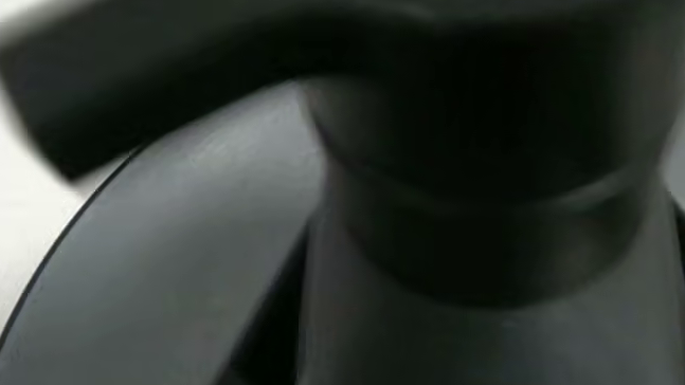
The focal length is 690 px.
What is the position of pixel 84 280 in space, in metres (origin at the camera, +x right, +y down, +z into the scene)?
(-0.068, 0.023, 0.191)

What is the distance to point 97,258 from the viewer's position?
194 millimetres

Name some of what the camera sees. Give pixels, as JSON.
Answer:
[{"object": "bottle", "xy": [488, 348]}]

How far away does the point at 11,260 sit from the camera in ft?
0.746

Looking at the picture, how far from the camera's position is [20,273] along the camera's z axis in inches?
8.80

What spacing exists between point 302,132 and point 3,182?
0.109 m

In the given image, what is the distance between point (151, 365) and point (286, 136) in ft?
0.244

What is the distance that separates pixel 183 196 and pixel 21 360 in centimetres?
5.8

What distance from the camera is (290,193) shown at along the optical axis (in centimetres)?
20.4

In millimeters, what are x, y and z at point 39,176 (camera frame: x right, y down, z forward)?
(-101, -6, 245)

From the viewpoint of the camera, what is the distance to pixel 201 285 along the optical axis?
0.193 meters

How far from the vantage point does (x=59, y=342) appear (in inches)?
7.19

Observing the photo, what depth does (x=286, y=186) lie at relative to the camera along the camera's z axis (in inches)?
8.06

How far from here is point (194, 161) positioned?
207 mm
